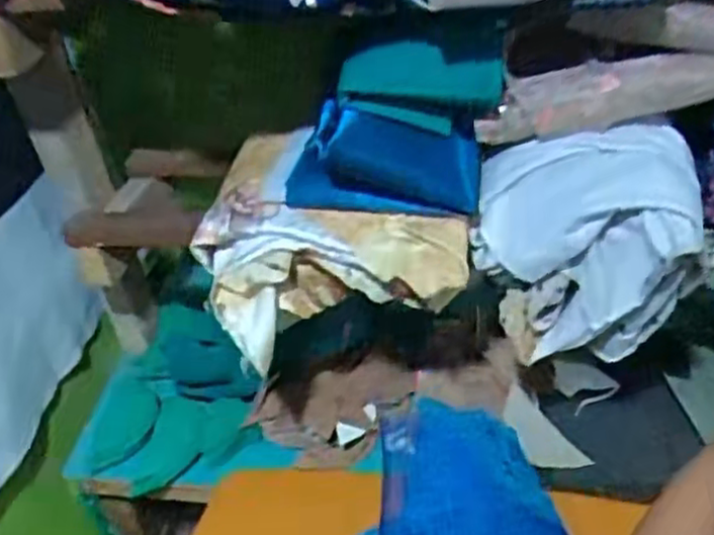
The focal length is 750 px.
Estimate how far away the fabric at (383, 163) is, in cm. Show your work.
Edges: (294, 167), (479, 182)
Actual size ≈ 15.9 cm
Size in pixels = √((479 − 294)² + (182 − 167)²) = 186 px
Distance from the camera = focal length × actual size ÷ size in pixels = 750 × 15.9 ÷ 186 = 64.1 cm
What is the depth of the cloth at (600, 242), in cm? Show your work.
Edges: (613, 127), (613, 362)
Actual size ≈ 20.1 cm
Size in pixels = 362 − 127 = 235 px
Distance from the camera = focal length × actual size ÷ size in pixels = 750 × 20.1 ÷ 235 = 64.1 cm
